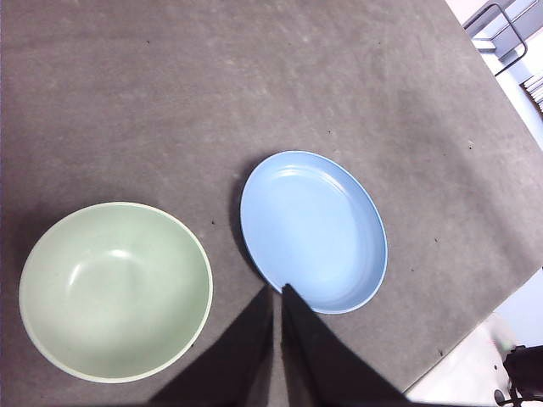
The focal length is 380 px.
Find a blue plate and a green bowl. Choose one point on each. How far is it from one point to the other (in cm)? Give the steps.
Blue plate: pixel (311, 225), depth: about 46.4 cm
Green bowl: pixel (115, 288), depth: about 34.6 cm
Difference in the image plane: about 19.3 cm
Depth difference = 46.4 - 34.6 = 11.8 cm
Distance = sqrt(difference in the image plane^2 + depth difference^2) = sqrt(19.3^2 + 11.8^2) = 22.6 cm
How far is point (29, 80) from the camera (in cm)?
38.2
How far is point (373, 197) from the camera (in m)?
0.554
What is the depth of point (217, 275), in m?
0.393
